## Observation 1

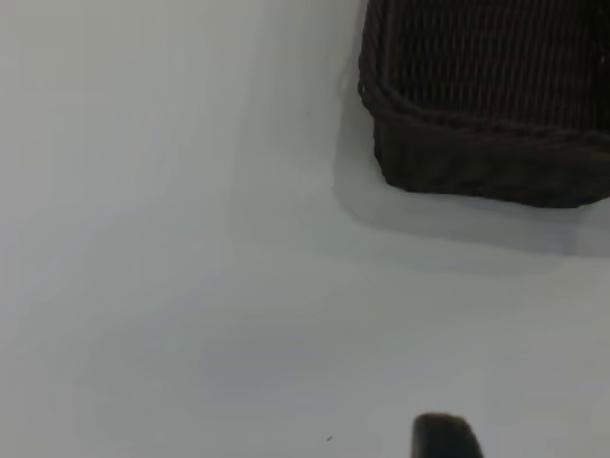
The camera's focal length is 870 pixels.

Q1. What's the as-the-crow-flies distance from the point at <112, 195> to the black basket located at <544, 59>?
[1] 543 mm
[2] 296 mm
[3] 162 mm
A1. 2

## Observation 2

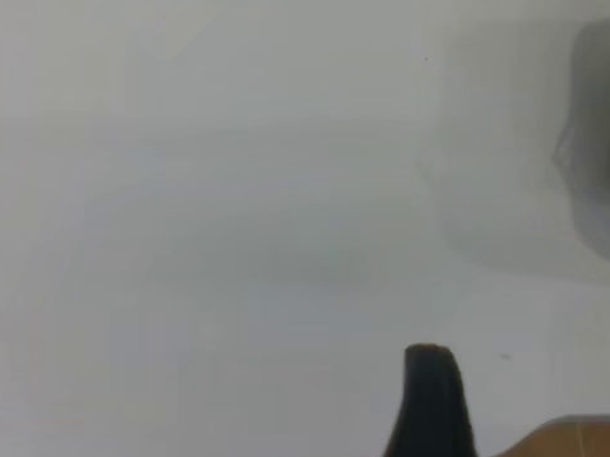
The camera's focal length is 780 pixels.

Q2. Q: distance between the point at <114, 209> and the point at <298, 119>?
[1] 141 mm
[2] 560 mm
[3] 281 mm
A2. 1

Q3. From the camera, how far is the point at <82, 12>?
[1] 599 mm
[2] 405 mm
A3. 1

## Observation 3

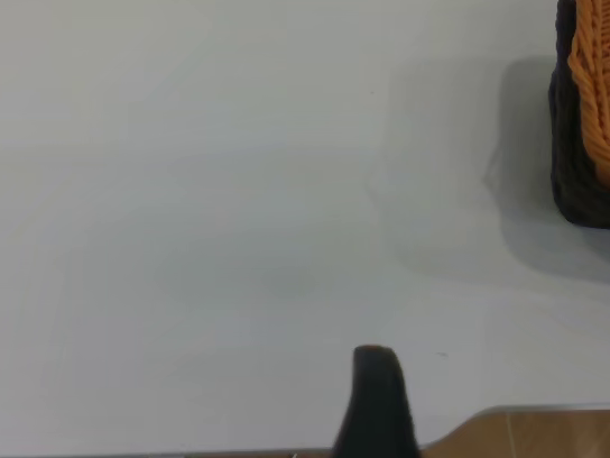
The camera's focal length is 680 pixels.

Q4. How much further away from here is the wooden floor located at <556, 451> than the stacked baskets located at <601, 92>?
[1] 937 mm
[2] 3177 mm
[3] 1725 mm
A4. 1

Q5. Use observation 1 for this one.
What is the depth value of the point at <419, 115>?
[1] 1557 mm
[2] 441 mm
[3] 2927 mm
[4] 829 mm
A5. 2

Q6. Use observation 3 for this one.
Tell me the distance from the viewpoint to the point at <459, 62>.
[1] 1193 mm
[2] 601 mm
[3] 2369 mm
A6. 2

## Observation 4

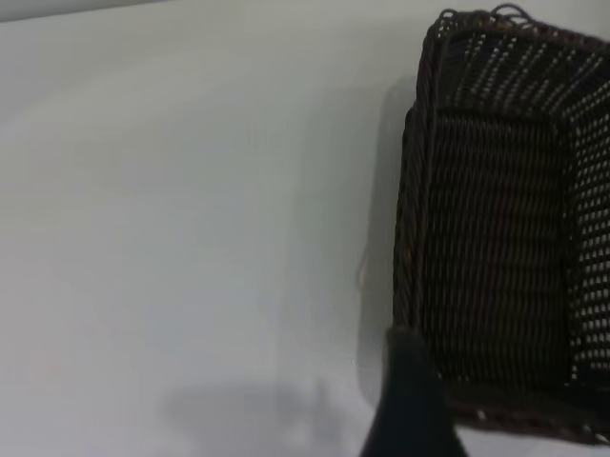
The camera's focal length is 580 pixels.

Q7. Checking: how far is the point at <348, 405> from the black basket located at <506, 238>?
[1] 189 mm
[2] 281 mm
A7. 1

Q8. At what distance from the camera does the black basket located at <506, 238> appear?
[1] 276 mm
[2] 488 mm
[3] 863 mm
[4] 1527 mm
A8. 2

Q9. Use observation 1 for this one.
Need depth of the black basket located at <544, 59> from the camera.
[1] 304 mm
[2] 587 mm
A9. 2

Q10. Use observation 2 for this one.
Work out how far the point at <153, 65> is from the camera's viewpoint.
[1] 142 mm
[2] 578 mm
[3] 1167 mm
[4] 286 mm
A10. 2

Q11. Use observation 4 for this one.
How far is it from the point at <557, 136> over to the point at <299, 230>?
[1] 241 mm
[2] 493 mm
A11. 1

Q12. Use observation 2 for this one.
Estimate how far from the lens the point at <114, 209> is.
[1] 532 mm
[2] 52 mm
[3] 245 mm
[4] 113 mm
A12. 1

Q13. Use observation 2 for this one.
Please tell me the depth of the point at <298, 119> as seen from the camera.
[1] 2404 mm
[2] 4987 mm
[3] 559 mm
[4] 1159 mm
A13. 3

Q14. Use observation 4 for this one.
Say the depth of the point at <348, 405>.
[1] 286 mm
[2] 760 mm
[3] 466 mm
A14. 3

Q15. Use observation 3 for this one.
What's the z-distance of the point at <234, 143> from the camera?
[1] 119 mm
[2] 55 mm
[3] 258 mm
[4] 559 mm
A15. 4

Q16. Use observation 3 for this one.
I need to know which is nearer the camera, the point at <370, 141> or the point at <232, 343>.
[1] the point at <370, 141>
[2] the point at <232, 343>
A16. 2

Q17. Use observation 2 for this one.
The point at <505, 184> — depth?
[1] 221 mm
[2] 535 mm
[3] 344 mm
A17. 2

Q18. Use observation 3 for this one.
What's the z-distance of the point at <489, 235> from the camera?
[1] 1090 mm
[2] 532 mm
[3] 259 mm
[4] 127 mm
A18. 2

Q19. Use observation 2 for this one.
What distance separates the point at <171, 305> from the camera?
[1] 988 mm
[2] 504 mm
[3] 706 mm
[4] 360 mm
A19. 2

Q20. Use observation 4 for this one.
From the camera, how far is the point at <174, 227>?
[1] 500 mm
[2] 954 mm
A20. 1

